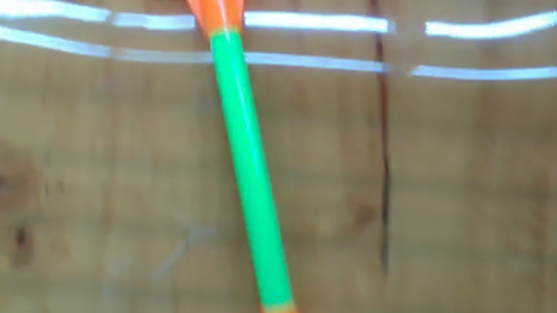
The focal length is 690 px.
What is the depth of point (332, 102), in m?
0.44
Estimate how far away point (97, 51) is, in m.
0.44
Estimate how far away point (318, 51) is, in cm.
44.3
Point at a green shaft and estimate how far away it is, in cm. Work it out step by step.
Pixel: (227, 42)
Endpoints: (224, 32), (279, 310)
Size in the image = √((279 - 224)² + (310 - 32)²) = 283 px
Real size ≈ 17.1 cm
Distance from the camera = focal length · real size / size in the image = 690 · 17.1 / 283 = 41.7 cm
